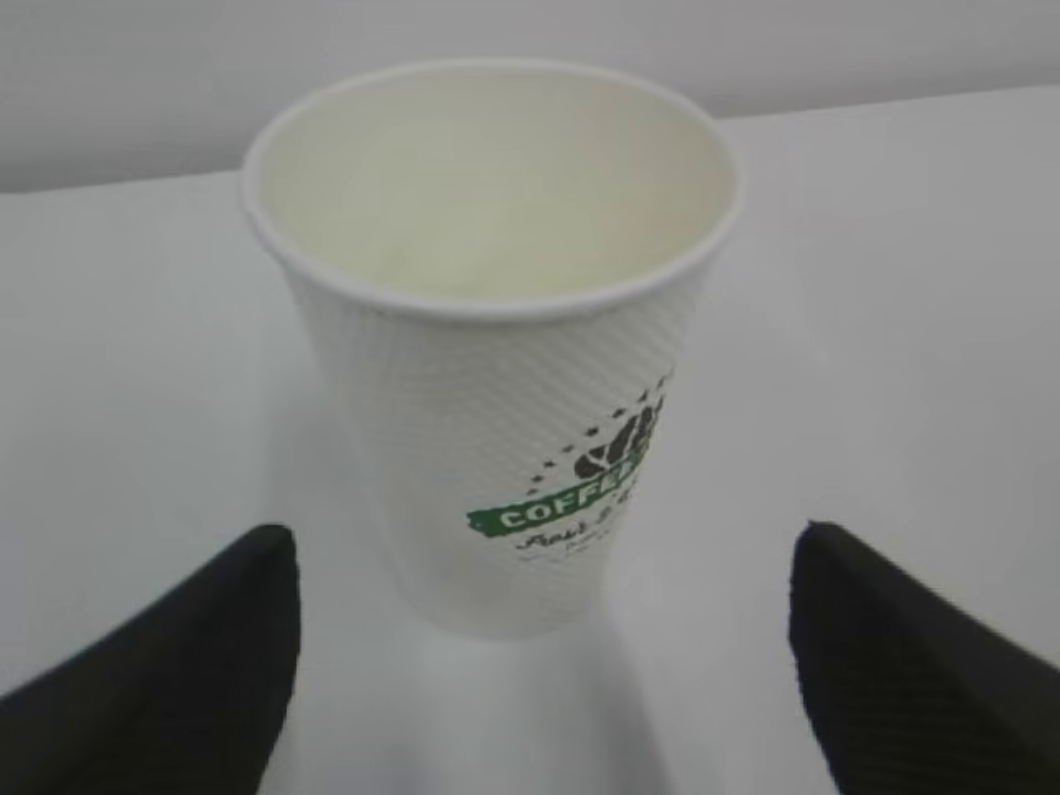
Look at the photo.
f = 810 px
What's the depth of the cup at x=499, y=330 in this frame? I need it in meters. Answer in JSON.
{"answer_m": 0.112}

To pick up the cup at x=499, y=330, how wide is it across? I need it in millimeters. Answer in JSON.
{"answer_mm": 71}

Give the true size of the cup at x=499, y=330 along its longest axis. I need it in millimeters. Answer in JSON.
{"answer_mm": 101}

